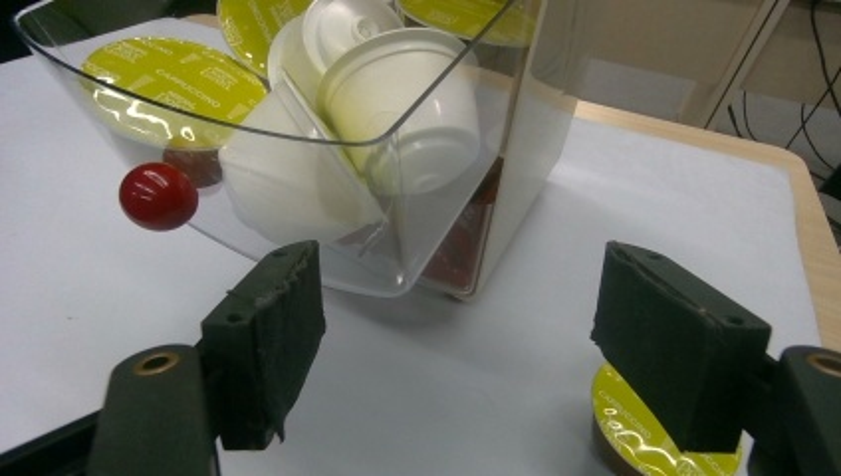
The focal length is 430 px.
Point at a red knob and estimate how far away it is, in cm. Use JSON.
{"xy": [157, 197], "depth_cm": 10.3}
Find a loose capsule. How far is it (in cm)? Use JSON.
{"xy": [635, 425], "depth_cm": 15.7}
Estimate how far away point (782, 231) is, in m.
0.306
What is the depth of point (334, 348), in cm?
21.6
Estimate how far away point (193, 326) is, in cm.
22.0
